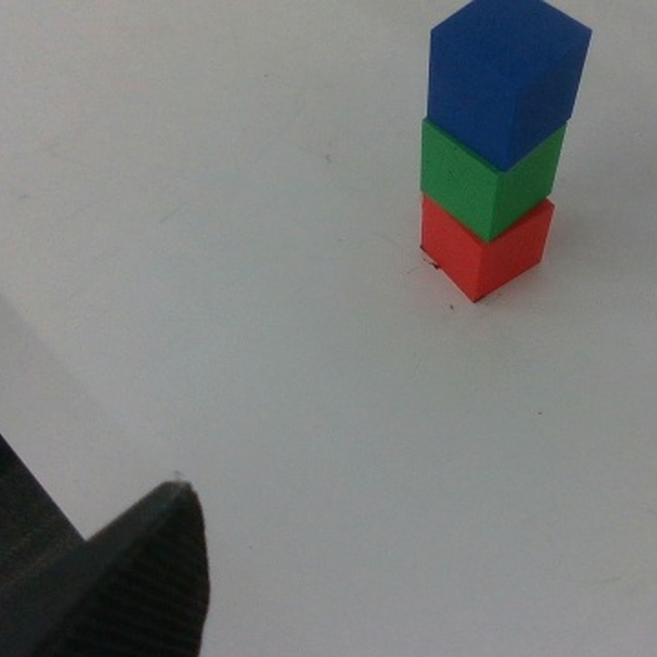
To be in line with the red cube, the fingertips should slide 31 mm right.
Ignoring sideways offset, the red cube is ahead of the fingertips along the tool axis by 312 mm.
